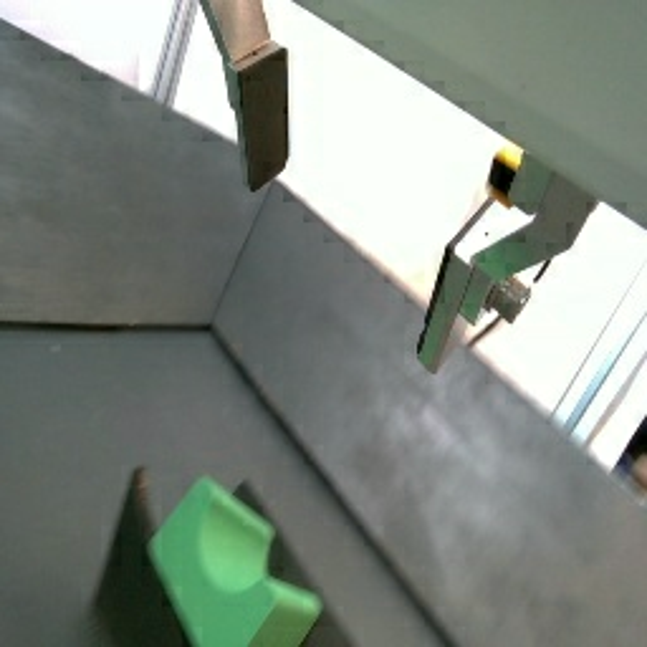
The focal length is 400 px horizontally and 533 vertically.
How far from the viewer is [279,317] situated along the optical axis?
0.50m

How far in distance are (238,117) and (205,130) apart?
0.42 metres

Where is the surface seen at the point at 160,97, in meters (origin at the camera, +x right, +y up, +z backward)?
(-0.355, 0.392, -0.896)

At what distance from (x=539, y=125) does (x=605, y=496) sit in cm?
41.6

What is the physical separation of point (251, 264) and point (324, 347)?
0.480 feet

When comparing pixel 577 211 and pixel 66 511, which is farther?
pixel 66 511

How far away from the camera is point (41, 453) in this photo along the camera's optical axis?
0.27 metres

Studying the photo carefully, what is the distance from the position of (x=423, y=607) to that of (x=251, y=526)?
196 millimetres

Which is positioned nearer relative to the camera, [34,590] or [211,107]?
[34,590]

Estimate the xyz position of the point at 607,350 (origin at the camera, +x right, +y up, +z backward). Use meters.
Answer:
(0.322, -0.020, -0.433)

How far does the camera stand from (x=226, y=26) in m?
0.13

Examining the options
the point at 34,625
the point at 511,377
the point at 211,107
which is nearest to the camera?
the point at 34,625

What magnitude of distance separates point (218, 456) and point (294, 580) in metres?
0.13

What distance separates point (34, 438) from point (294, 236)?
14.12 inches

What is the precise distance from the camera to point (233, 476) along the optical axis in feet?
1.15

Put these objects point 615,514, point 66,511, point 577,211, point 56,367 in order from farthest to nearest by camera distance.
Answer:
point 615,514 > point 56,367 > point 66,511 > point 577,211

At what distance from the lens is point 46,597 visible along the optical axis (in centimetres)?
21.4

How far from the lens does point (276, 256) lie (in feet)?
1.77

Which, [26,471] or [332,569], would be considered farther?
[332,569]

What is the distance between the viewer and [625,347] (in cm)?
42.4

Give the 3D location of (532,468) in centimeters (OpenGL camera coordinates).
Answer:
(21.4, -10.6, -38.9)

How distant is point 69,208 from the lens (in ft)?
1.23

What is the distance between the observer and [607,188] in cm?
6.1
